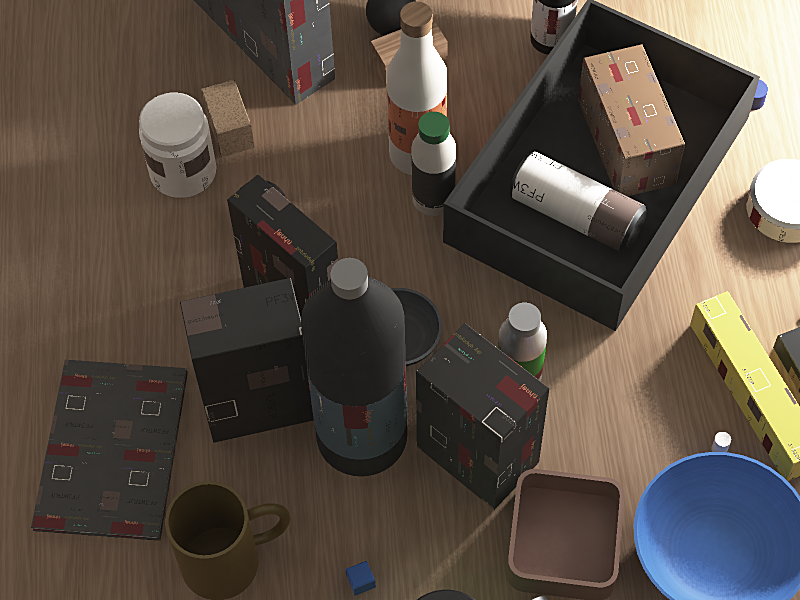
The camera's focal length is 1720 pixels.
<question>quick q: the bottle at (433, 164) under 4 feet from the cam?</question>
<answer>No</answer>
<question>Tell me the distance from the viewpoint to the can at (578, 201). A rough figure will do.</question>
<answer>6 feet</answer>
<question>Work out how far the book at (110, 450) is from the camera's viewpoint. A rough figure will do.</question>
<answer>5 feet</answer>
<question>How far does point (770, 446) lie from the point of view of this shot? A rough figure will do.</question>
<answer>5 feet</answer>
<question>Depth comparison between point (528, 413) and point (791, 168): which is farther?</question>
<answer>Point (791, 168)</answer>
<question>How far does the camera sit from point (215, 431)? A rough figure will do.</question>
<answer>5 feet</answer>
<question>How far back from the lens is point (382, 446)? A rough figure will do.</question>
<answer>5 feet</answer>
